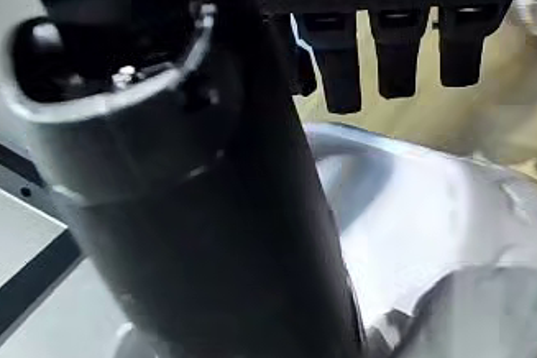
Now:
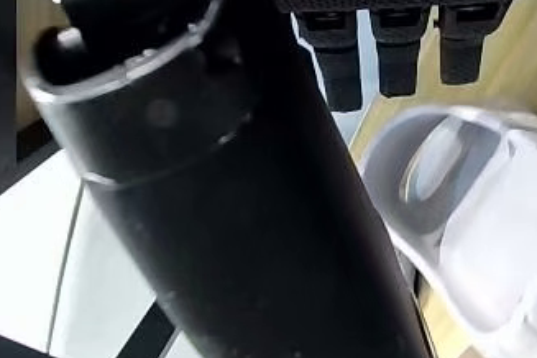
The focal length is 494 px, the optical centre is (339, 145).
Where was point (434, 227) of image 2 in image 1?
hidden
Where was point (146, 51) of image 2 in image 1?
moved
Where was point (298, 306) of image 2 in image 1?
on the gripper
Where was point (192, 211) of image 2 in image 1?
on the gripper
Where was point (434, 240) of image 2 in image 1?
hidden
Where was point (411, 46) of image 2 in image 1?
on the gripper
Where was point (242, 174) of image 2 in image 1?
on the gripper
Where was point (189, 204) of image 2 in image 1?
on the gripper
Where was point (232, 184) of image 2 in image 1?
on the gripper
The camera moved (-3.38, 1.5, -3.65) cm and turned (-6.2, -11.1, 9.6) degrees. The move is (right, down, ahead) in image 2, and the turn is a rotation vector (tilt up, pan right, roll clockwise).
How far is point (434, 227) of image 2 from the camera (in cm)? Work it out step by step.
Same point in image 1: hidden, so can't triangulate
Estimated depth ≈ 25.8 cm
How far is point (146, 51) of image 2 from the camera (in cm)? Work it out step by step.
Same point in image 1: it moved, so can't triangulate
Estimated depth ≈ 5.5 cm
